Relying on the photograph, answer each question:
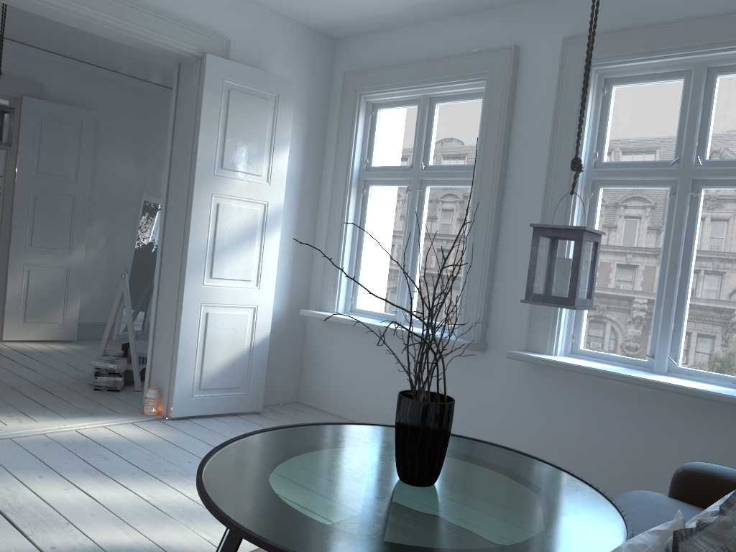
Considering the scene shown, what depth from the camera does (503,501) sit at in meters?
1.90

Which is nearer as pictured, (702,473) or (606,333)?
(702,473)

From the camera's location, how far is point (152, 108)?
23.1ft

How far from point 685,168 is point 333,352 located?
266 cm

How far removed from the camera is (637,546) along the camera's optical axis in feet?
3.80

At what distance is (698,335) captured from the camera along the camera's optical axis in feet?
10.5

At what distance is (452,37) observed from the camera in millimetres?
4160

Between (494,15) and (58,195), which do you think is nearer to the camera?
(494,15)

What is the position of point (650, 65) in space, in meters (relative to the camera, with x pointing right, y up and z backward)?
(1.47, 1.16, -3.32)

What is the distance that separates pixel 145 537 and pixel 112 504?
0.35 metres

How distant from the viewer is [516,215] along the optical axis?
380cm

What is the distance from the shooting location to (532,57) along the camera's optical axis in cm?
377

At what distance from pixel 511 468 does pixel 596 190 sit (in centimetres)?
191

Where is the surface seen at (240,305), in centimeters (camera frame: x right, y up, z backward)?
(-87, -12, -433)

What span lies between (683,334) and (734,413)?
0.44 metres

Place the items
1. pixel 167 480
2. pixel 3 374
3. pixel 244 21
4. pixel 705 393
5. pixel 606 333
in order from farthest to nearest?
pixel 3 374 → pixel 244 21 → pixel 606 333 → pixel 167 480 → pixel 705 393

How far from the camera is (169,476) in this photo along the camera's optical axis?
3.14 meters

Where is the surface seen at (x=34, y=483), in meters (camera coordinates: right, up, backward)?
(-1.51, -0.89, -2.89)

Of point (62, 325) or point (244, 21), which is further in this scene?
point (62, 325)

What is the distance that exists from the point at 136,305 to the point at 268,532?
3901 mm

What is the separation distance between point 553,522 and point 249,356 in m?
2.97

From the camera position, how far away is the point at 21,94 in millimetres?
6021

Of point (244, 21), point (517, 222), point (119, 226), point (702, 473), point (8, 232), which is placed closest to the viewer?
point (702, 473)
